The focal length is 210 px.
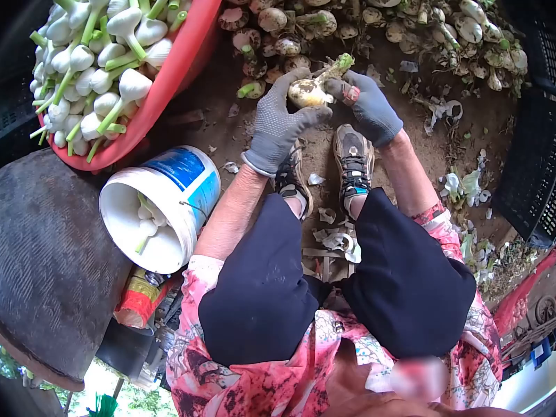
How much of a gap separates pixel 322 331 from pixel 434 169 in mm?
523

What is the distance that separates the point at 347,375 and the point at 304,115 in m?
0.297

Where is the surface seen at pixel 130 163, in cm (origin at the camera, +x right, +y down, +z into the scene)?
(-41.8, -13.1, 49.1)

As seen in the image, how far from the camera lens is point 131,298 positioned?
1.676 feet

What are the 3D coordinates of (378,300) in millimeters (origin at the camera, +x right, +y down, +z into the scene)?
(94, 85, 171)

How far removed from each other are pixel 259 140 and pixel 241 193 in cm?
7.8

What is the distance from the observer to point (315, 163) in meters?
0.532

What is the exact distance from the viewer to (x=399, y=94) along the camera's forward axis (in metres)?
0.391

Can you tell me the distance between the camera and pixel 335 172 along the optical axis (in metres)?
0.526

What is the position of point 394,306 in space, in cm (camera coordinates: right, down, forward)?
(10.0, 8.4, 14.9)

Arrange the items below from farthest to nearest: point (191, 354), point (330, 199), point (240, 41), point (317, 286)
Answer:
point (330, 199) > point (317, 286) > point (240, 41) > point (191, 354)

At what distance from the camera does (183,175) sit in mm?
444

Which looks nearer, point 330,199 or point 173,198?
point 173,198

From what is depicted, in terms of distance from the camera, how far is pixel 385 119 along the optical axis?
0.236m

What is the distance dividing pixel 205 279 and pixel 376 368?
0.755ft

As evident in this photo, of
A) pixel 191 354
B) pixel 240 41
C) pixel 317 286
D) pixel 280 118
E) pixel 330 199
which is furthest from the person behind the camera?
pixel 330 199

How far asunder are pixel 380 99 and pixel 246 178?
0.213 meters

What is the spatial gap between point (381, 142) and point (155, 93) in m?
0.320

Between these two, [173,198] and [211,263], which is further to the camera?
[173,198]

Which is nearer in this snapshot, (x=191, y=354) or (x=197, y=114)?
(x=191, y=354)

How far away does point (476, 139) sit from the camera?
378 mm

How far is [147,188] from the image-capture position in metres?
0.346

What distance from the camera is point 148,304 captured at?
0.535 metres
